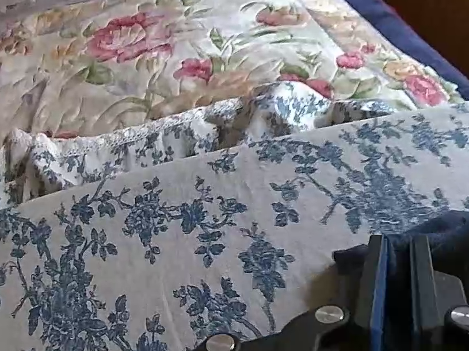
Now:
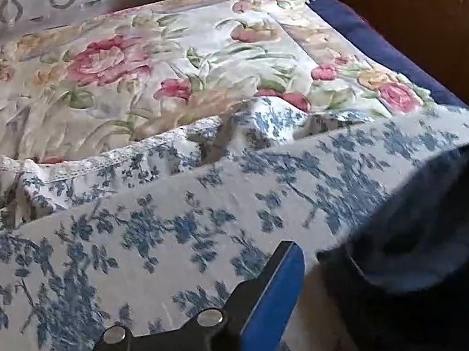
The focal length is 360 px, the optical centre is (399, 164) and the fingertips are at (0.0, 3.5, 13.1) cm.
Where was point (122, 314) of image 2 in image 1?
[118, 306]
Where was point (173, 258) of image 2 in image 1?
[177, 248]
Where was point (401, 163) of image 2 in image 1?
[429, 159]
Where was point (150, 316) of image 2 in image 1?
[148, 310]
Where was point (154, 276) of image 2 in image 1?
[155, 267]
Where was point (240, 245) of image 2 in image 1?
[250, 239]
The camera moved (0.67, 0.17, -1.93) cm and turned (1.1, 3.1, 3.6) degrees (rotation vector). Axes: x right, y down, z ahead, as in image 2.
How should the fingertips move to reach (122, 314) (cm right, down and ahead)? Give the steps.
In image 1: (118, 306)
Lens distortion: too large to triangulate
Depth ≈ 14.7 cm
Right of the camera ≈ -16.0 cm
Down from the camera ≈ 8.7 cm
From the fingertips = (right, down, depth) − fingertips = (-16.0, 8.7, 14.7) − (0.0, 3.5, 13.1) = (-16.0, 5.2, 1.6) cm
Would closing now pinch that exact spot? no
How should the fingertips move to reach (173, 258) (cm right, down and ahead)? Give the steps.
In image 1: (177, 248)
Lens distortion: too large to triangulate
Depth ≈ 18.3 cm
Right of the camera ≈ -13.9 cm
Down from the camera ≈ 5.8 cm
From the fingertips = (right, down, depth) − fingertips = (-13.9, 5.8, 18.3) − (0.0, 3.5, 13.1) = (-13.9, 2.3, 5.2) cm
Would closing now pinch that exact spot? no
